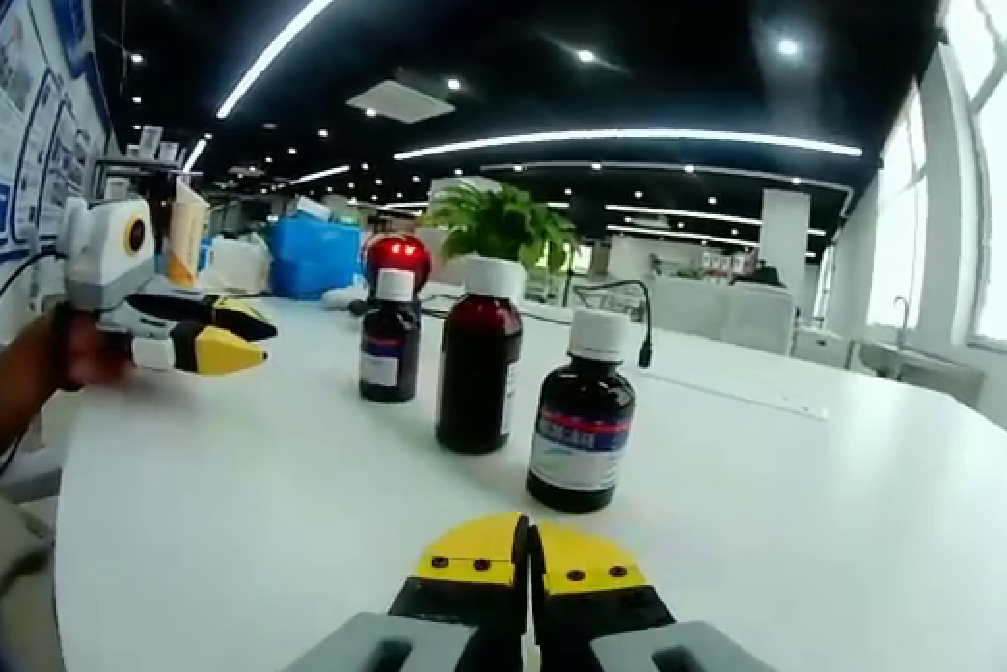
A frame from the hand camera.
Before the grasp: does the dark medicine bottle at (587,406) fit within a 0.1 m grip aperture?
[a] Yes
[b] No
=> [a] Yes
Which is closest to the camera between the dark medicine bottle at (587,406) and the potted plant?
[a] the dark medicine bottle
[b] the potted plant
=> [a] the dark medicine bottle
